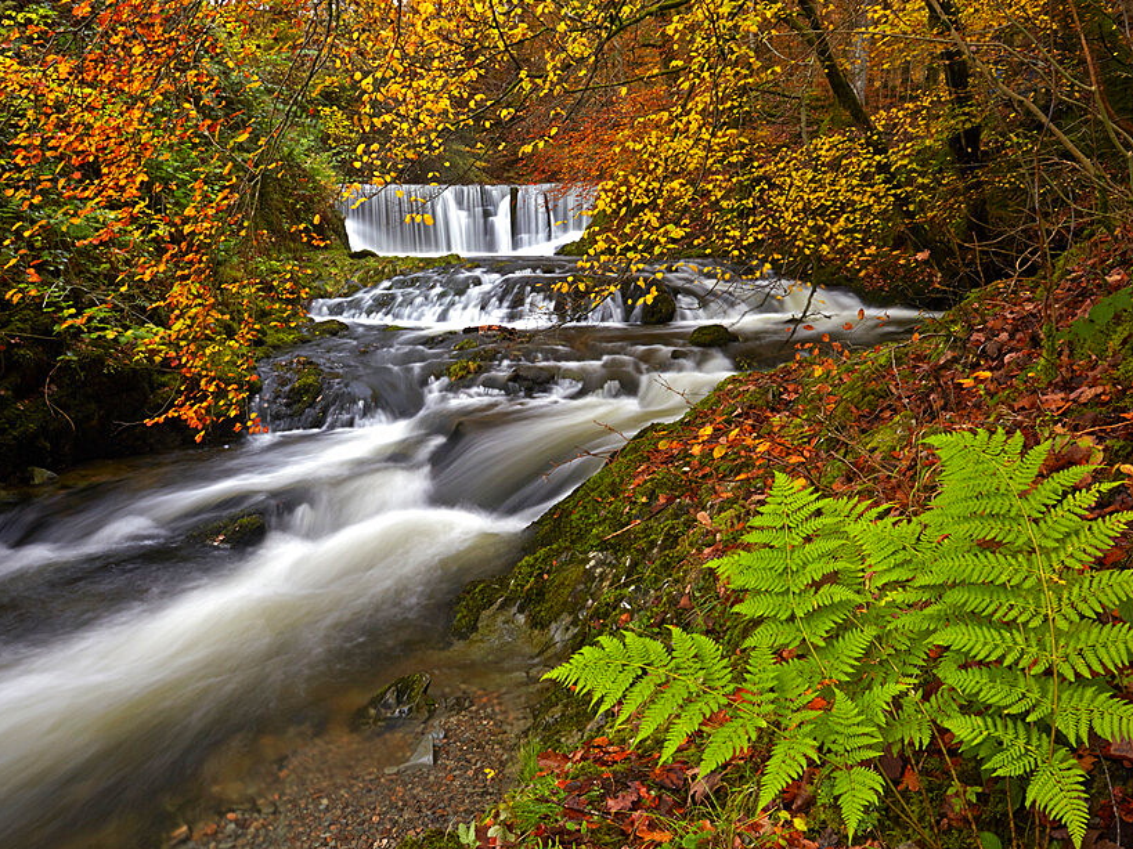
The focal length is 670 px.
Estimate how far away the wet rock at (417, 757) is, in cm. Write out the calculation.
Endpoints: (387, 774), (435, 732)
Real size ≈ 34.8 cm
Size in the image = √((435 - 387)² + (774 - 732)²) = 64 px
Depth = focal length × real size / size in the image = 670 × 34.8 / 64 = 364.3 cm
